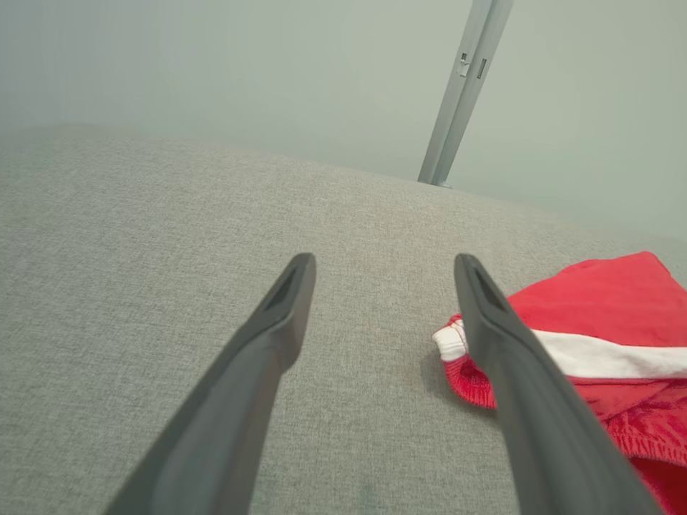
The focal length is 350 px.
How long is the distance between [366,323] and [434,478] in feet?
0.319

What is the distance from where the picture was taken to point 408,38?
0.603 meters

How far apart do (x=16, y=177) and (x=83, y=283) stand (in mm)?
172

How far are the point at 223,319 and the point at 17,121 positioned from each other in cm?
87.8

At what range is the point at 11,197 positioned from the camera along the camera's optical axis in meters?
0.290

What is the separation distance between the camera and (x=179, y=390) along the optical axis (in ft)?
0.623

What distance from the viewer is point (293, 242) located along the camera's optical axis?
29.2cm

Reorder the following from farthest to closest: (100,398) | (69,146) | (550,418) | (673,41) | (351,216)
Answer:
1. (673,41)
2. (69,146)
3. (351,216)
4. (100,398)
5. (550,418)

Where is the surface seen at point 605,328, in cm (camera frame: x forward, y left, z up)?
(21.5, -17.3, -4.7)

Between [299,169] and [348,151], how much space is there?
352 millimetres

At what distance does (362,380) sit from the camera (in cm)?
20.8

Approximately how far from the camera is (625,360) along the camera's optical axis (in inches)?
7.63

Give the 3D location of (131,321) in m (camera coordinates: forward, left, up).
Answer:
(0.215, 0.125, -0.038)

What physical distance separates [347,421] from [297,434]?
2.7 centimetres

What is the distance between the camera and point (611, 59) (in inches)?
23.40

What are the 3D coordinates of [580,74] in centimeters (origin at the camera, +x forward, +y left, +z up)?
(61.8, -45.9, 35.7)

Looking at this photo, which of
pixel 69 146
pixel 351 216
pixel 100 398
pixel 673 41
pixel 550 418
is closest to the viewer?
pixel 550 418

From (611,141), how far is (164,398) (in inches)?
35.19

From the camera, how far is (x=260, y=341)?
0.251 ft

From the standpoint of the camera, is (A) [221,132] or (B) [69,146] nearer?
(B) [69,146]

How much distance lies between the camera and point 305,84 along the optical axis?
666 mm

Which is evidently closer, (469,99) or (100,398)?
(100,398)
